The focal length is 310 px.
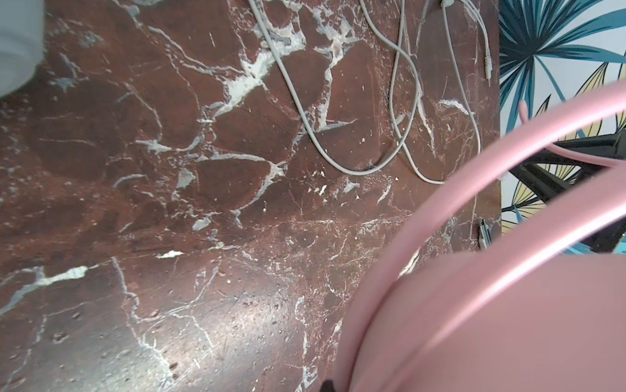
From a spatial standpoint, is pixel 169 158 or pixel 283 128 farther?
pixel 283 128

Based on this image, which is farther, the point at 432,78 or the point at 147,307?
the point at 432,78

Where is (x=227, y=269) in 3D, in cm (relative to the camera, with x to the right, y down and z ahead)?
(-6.5, 5.4, 24.4)

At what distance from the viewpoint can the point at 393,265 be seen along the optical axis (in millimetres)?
71

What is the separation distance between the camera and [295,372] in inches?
11.35

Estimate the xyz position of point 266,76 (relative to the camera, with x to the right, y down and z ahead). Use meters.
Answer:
(-0.036, -0.090, 0.264)

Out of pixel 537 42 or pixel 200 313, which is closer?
pixel 200 313

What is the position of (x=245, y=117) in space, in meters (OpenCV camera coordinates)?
(-0.051, -0.057, 0.253)

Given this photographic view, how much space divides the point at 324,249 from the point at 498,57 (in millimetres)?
539

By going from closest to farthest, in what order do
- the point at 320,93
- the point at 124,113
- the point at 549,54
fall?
the point at 124,113 < the point at 320,93 < the point at 549,54

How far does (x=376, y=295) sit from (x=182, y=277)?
0.19 meters

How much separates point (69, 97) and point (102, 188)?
48mm

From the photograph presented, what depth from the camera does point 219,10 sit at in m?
0.24

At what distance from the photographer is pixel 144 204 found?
0.21 meters

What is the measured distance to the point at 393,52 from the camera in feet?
1.21

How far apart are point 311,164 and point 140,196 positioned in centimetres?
14.2

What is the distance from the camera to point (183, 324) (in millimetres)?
224

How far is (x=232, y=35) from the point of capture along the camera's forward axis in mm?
245

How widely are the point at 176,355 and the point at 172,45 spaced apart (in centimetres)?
19.7

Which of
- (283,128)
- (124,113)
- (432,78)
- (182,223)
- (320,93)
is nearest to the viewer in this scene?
(124,113)

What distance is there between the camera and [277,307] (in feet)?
0.90

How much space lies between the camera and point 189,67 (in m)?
0.23

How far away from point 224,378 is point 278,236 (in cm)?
11.4
